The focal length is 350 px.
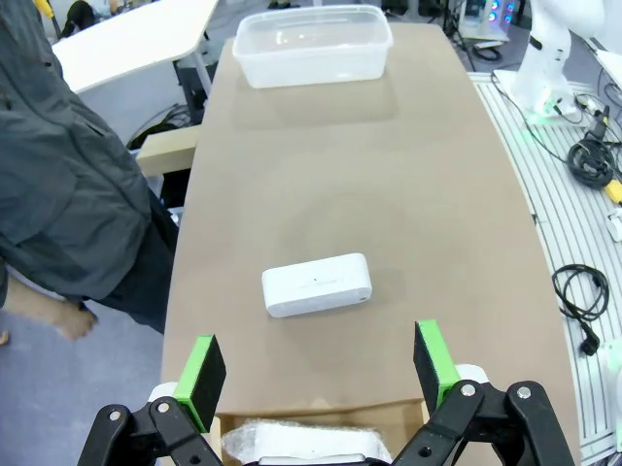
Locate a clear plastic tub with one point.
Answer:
(313, 58)

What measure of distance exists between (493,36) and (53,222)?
308.0 cm

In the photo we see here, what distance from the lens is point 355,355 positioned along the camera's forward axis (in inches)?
17.65

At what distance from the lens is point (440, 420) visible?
8.2 centimetres

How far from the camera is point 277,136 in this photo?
2.127 feet

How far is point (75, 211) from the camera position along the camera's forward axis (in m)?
0.507

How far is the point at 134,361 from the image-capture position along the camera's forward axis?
4.430ft

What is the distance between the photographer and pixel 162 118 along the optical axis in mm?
2081

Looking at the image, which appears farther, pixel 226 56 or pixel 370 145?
pixel 226 56

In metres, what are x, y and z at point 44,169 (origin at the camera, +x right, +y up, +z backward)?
(-0.423, 0.109, -0.431)

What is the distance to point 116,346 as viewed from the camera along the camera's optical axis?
4.553 feet

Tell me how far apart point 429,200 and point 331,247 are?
7.03 inches

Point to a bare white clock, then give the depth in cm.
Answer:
[318, 283], 42.6 cm

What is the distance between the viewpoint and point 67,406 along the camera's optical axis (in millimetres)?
1249

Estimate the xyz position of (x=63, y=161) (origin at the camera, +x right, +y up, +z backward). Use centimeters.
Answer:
(-41.0, 12.7, -46.6)

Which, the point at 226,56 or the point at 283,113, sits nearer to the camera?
the point at 283,113

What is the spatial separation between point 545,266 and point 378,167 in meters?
0.327

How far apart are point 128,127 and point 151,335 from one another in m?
1.475

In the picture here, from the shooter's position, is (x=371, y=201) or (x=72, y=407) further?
(x=72, y=407)
